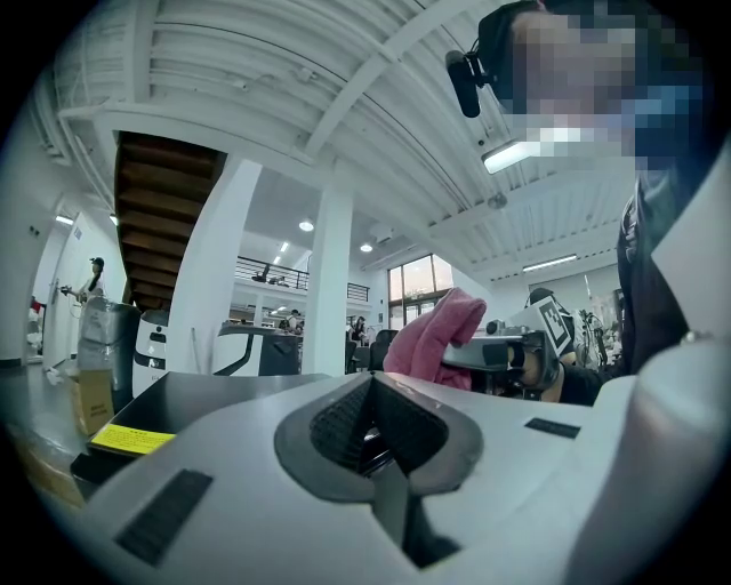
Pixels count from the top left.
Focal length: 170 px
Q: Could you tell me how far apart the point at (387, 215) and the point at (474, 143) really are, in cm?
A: 116
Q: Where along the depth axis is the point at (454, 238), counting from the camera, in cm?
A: 272
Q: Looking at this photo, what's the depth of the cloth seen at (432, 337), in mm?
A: 146
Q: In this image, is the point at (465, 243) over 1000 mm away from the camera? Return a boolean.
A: True
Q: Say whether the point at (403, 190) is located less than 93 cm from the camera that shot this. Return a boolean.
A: False
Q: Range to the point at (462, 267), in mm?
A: 3314
